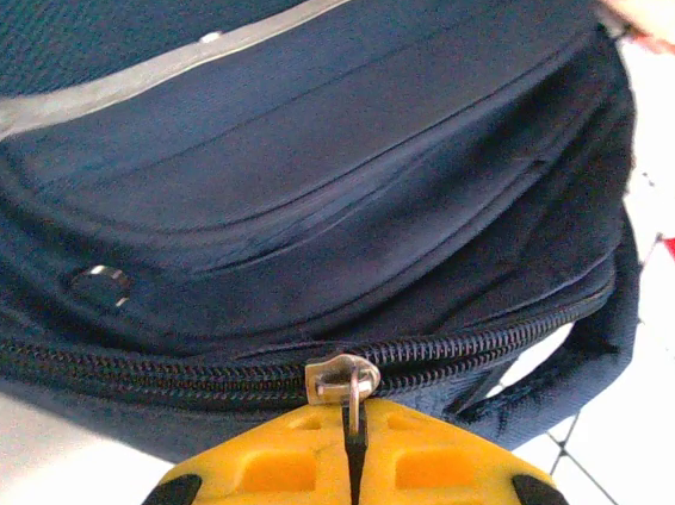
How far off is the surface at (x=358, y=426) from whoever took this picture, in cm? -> 7.8
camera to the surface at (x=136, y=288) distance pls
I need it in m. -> 0.112
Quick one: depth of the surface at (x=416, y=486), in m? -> 0.073
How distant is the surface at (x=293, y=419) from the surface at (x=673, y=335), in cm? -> 29.1
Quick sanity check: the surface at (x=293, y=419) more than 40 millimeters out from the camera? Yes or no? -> yes
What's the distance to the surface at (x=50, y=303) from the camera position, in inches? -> 4.3
